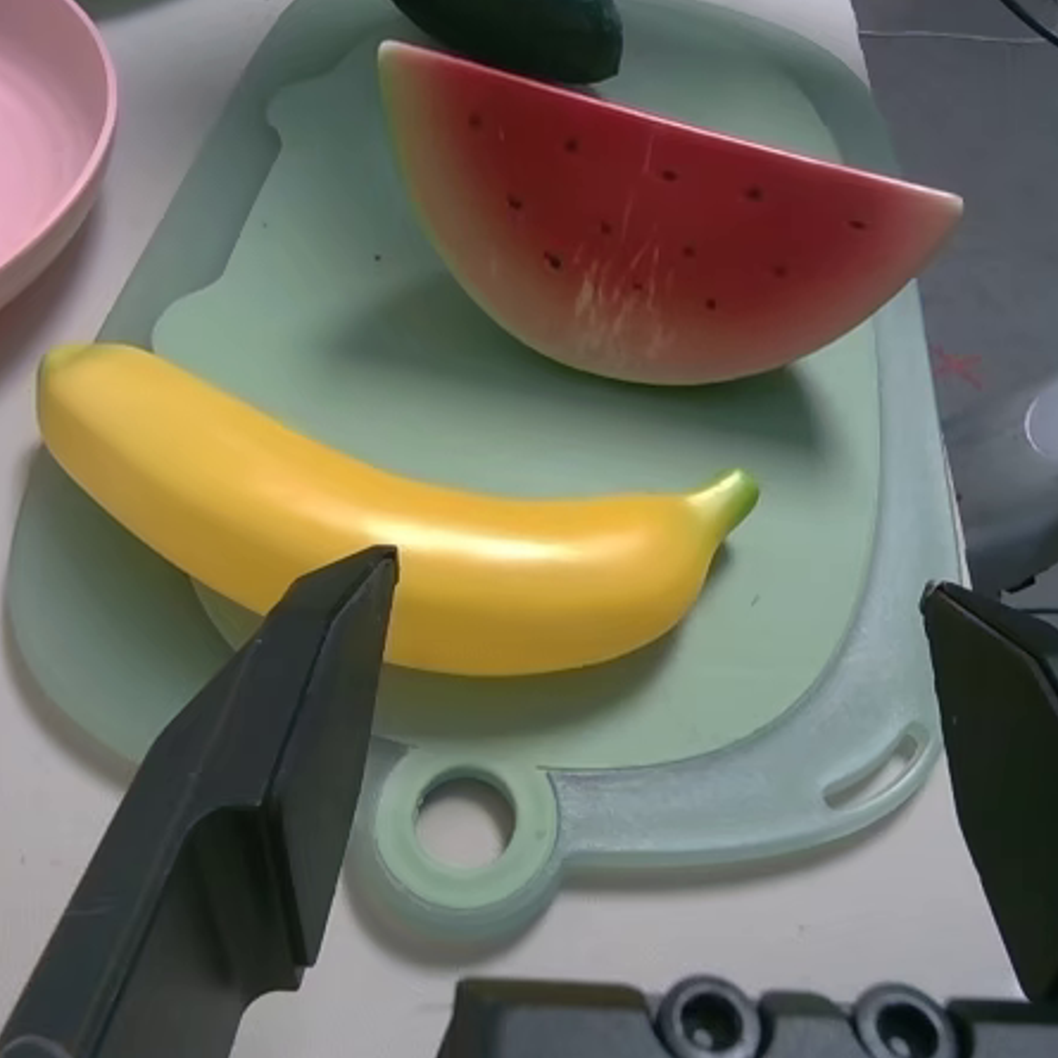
### Along whichever side is longest, how long is the watermelon wedge @ (655, 236)? No need to be exact. Tell me briefly.
It's about 11 cm long.

### So which is further, the watermelon wedge @ (655, 236) or the banana @ (464, 545)? Tell me briefly.
Farther: the watermelon wedge

### What's the minimum gripper opening that fits around the watermelon wedge @ (655, 236)? No need to be exact. Tell me briefly.
Around 6 cm across.

### The watermelon wedge @ (655, 236) is how far from the cutting board @ (372, 426)? No need to be exact. Tell me briefly.
Somewhere around 8 cm.

### Please report the distance between the lens and the cutting board @ (372, 426). No need to be exact. Tell me briefly.
23 cm.

